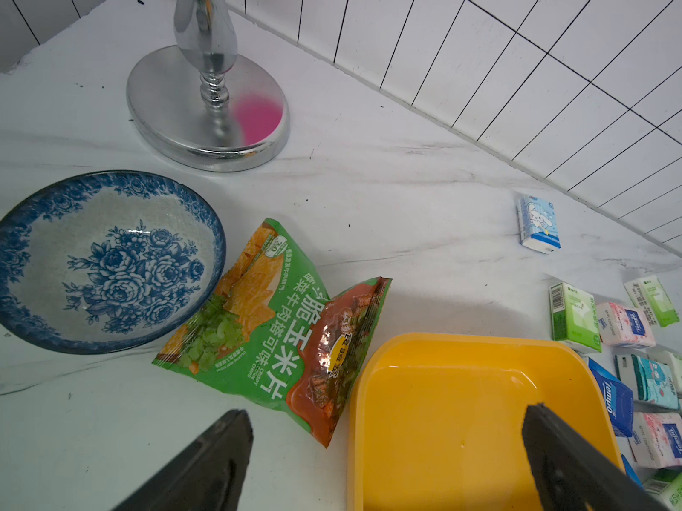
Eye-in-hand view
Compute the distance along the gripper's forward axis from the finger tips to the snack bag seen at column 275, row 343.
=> 9.2 centimeters ahead.
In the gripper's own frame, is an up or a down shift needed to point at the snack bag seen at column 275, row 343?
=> Move down.
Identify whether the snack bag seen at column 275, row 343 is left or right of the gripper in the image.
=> Going by the photo, left.
